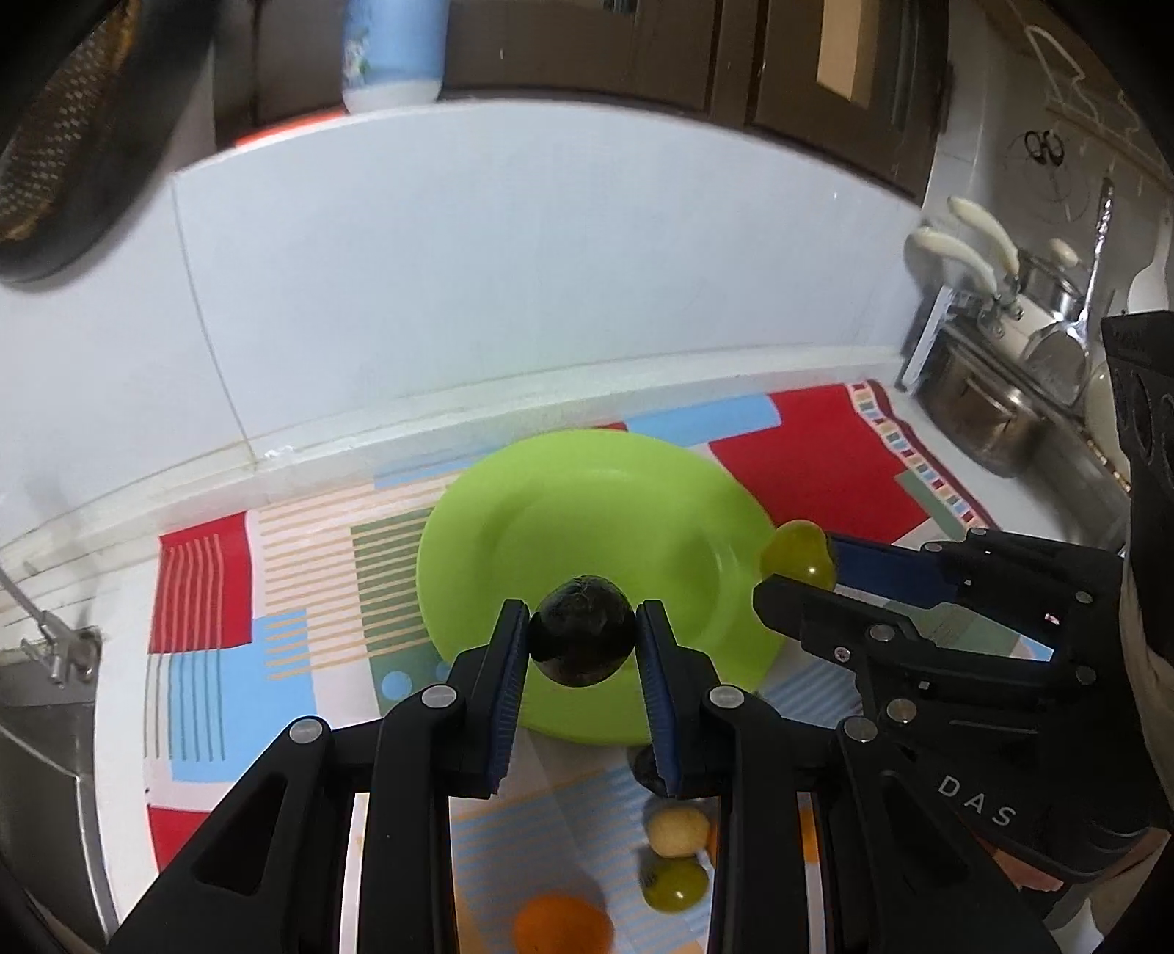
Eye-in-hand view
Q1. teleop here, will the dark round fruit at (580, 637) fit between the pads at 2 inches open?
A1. Yes.

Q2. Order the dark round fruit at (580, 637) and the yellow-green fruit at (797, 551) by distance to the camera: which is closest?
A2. The dark round fruit.

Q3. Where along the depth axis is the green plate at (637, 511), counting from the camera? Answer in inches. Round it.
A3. Approximately 12 inches.

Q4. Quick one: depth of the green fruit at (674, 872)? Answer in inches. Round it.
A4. Approximately 5 inches.

